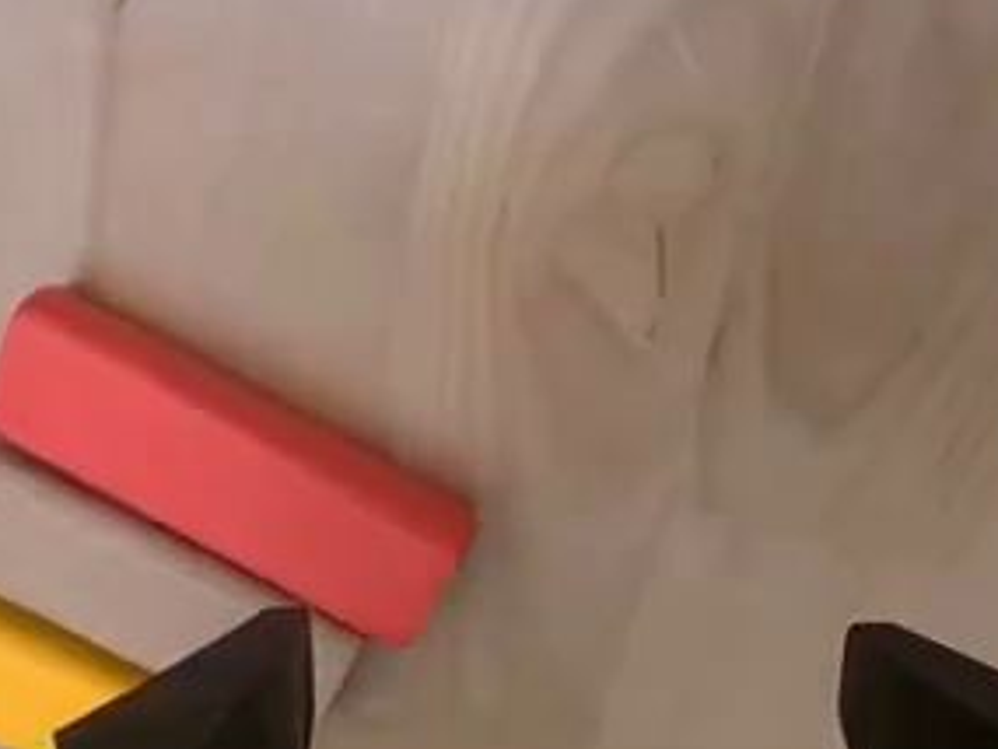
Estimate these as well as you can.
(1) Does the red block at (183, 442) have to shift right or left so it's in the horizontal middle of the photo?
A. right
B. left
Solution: A. right
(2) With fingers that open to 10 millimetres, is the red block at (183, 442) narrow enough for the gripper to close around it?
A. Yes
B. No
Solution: B. No
